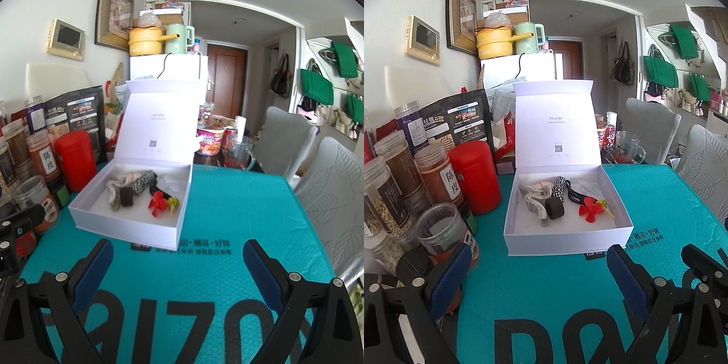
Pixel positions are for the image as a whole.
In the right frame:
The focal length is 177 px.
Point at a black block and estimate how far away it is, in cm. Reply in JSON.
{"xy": [555, 209], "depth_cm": 34.9}
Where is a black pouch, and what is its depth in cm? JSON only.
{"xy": [458, 121], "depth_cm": 38.1}
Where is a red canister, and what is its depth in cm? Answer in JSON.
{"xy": [478, 175], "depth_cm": 34.2}
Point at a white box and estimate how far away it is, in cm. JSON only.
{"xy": [567, 240], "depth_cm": 27.6}
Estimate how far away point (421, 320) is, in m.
0.043
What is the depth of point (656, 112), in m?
0.717
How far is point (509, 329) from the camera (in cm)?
19.7
